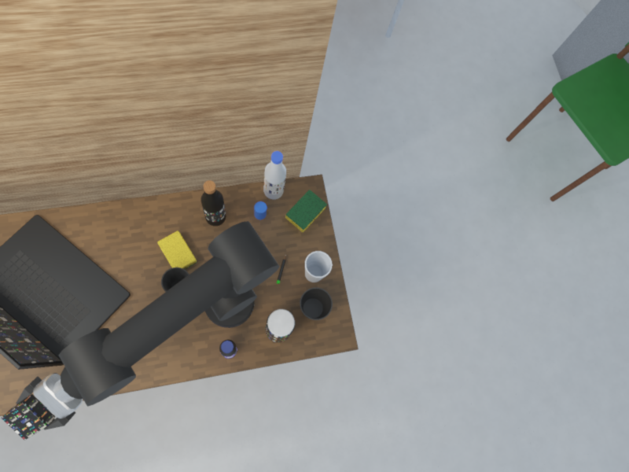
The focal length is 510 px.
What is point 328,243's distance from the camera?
4.975 ft

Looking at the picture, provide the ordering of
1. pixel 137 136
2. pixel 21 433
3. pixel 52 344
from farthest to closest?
pixel 137 136
pixel 52 344
pixel 21 433

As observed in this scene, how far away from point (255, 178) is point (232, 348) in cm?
92.3

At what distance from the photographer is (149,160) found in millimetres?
1736

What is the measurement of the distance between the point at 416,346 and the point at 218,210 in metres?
1.28

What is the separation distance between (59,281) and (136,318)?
0.49 meters

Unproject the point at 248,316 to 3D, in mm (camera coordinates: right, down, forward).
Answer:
(-180, 221, 1396)

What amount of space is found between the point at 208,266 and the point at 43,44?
0.63 metres

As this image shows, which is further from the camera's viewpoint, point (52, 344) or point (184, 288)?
point (52, 344)

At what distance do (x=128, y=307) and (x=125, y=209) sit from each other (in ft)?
0.94

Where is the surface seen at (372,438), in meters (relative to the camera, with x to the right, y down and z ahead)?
(0.243, 0.851, 2.138)

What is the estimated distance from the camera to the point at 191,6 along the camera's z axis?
1107 mm

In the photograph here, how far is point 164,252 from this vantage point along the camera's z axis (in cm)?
142.4

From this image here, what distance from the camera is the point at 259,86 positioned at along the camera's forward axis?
1.44 meters

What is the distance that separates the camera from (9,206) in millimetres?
1876

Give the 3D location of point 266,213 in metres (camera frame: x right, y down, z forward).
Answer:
(-0.142, -0.066, 1.498)

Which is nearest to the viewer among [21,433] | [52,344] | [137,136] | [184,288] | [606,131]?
[184,288]

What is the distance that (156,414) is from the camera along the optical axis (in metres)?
2.07

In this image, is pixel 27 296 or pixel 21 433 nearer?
pixel 21 433

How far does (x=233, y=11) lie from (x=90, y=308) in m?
0.85

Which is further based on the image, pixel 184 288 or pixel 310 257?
pixel 310 257

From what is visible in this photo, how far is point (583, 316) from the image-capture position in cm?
241.2

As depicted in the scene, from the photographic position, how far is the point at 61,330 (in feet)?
4.41
